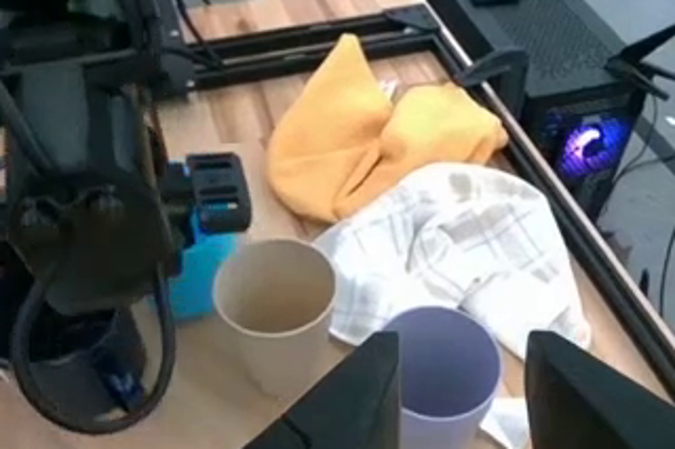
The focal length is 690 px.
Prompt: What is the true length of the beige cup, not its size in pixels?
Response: around 4.7 inches

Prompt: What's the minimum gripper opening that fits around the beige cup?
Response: 2.9 inches, roughly.

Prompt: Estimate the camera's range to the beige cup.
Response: 19.7 inches or so.

